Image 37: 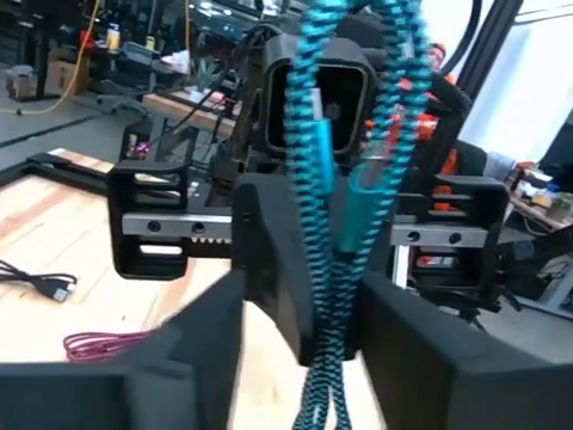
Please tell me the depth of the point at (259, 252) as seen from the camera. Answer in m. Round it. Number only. 0.16
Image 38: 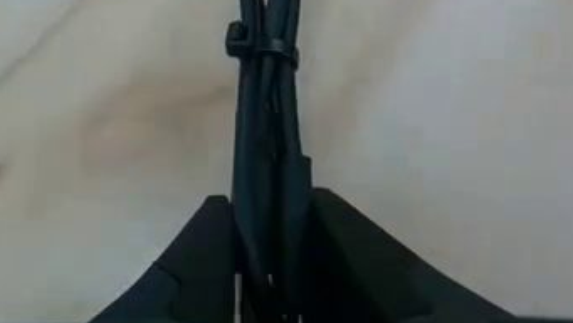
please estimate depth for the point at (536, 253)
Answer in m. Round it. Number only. 0.12
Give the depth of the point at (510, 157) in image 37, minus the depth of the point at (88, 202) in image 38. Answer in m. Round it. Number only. 3.82
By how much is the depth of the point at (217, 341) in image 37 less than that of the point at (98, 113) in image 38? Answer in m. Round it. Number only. 0.05
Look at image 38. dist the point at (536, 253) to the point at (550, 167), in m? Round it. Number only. 0.02
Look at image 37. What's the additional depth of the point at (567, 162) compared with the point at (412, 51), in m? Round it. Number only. 4.14
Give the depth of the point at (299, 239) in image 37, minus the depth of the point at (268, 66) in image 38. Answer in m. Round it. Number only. 0.04
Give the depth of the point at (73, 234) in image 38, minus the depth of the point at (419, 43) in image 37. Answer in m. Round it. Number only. 0.04
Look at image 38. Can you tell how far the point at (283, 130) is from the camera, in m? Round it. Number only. 0.10
